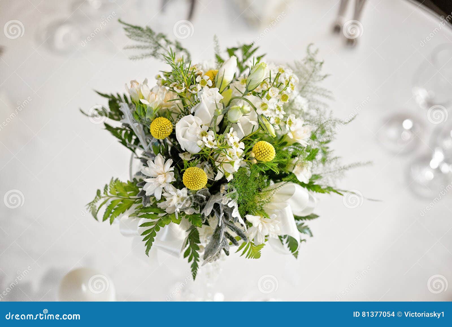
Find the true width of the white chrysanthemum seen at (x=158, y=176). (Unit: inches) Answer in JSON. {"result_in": 1.7}
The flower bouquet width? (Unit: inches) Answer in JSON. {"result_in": 12.6}
